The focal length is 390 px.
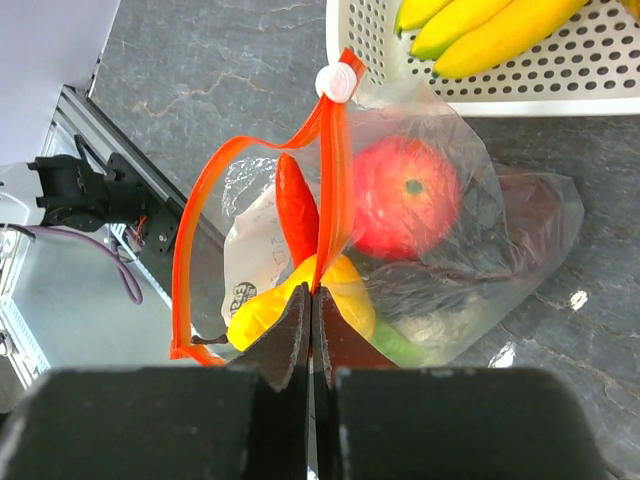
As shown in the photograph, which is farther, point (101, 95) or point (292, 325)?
point (101, 95)

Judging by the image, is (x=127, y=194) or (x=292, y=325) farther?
(x=127, y=194)

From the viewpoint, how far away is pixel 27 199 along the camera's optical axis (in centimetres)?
43.8

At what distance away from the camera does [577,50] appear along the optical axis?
307mm

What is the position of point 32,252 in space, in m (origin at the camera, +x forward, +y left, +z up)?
(0.789, 0.583, -0.023)

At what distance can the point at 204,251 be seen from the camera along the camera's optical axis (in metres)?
0.530

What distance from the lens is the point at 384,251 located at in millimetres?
232

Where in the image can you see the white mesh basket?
[600, 62]

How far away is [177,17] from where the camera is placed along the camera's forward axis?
0.550 meters

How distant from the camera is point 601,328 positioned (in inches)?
12.03

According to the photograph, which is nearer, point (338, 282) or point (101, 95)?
point (338, 282)

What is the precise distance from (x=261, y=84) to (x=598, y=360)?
441 millimetres

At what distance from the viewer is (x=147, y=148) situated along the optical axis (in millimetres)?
591

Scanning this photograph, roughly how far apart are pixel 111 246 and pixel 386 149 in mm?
569

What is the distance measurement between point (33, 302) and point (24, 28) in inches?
20.09

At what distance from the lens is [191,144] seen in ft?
1.774

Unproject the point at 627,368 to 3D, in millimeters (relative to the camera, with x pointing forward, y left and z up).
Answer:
(298, -239, -98)

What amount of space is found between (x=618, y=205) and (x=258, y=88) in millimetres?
388
